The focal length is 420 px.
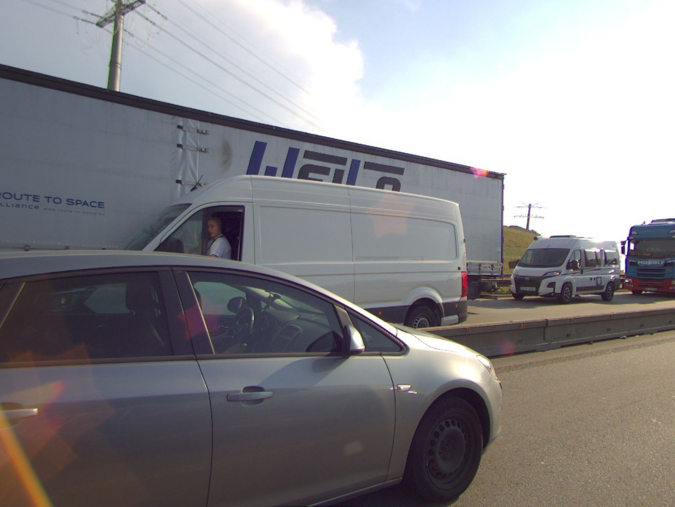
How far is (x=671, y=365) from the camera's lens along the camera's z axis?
20.3 feet

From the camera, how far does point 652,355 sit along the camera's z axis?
697 centimetres

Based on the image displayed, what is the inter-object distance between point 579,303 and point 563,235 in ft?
10.5

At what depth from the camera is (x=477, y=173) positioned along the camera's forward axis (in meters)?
12.0

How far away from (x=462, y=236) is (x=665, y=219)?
1971cm

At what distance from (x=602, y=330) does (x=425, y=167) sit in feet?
17.1

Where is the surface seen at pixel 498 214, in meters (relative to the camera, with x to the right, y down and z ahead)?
(4.69, -1.09, 12.44)

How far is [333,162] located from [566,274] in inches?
449

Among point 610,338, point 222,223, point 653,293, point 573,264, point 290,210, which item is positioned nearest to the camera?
point 222,223

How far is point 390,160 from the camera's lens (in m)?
10.2

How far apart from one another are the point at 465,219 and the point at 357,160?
2.94m

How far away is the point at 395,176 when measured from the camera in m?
10.1

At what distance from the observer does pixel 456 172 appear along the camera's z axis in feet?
37.5

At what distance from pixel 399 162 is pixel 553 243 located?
32.1 ft

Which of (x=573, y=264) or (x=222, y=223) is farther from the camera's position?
(x=573, y=264)

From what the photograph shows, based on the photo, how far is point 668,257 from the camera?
2096 centimetres

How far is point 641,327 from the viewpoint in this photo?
9470 millimetres

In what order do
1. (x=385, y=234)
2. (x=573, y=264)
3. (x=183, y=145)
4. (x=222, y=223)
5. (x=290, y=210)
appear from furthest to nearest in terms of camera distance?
(x=573, y=264)
(x=183, y=145)
(x=385, y=234)
(x=290, y=210)
(x=222, y=223)

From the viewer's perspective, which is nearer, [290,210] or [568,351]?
[290,210]

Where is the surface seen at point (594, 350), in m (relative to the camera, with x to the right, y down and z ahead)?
(4.22, 1.53, 7.06)

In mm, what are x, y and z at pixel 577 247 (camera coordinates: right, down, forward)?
(9294, -233, 16637)

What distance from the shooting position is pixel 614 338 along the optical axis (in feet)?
27.1

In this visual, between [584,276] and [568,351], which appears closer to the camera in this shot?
[568,351]
